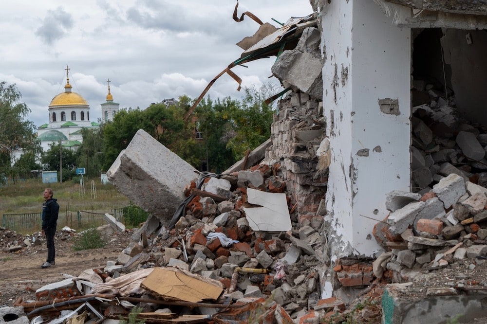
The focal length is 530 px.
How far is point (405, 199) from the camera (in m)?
5.383
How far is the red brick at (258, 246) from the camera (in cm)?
748.8
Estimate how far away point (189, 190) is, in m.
8.922
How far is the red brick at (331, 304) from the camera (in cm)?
556.6
